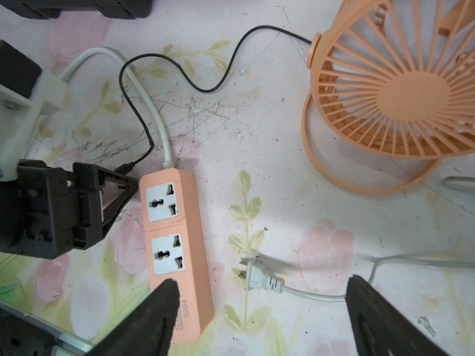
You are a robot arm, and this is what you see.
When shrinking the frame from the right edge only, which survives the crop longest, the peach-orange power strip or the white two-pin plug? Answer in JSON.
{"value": "the peach-orange power strip"}

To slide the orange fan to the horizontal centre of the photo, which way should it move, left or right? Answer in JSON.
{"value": "left"}

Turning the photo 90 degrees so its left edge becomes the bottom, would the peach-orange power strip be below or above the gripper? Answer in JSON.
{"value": "below"}

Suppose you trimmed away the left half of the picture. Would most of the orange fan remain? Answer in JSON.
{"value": "yes"}

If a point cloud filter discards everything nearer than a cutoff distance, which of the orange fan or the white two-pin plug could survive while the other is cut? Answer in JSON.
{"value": "the white two-pin plug"}

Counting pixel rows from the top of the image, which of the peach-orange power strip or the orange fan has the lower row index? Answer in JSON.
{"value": "the orange fan"}

